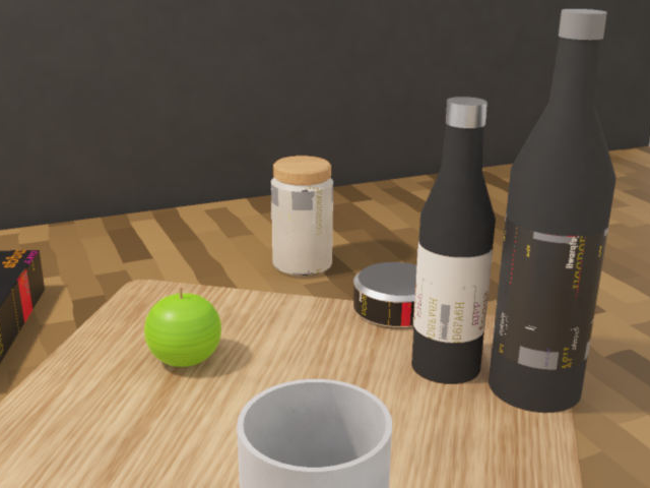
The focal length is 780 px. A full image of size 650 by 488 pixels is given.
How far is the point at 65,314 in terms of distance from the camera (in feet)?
2.478

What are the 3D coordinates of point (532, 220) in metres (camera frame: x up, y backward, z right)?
(0.017, -0.555, 0.150)

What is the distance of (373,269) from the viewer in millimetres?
771

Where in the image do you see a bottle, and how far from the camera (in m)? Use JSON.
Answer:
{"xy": [555, 235], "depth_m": 0.551}

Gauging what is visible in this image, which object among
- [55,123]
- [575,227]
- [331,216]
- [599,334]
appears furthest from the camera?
[55,123]

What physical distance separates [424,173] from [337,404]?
0.789 m

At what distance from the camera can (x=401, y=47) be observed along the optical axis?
1.103 m

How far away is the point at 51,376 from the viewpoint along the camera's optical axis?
0.653 m

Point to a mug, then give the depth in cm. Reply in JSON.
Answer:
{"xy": [314, 437], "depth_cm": 45.9}

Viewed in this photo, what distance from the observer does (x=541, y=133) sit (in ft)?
1.800

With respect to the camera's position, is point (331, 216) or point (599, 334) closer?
point (599, 334)

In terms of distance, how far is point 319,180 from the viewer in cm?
79.8

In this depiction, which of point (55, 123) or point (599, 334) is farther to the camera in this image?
point (55, 123)

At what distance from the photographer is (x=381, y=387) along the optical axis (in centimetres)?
63.9

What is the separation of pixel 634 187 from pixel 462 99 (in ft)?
2.138

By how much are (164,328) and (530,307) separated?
0.292 meters

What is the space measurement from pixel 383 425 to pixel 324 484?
5.7 cm

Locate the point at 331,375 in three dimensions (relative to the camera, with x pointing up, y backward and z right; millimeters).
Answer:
(-111, -656, 6)

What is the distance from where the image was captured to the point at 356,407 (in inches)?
17.35
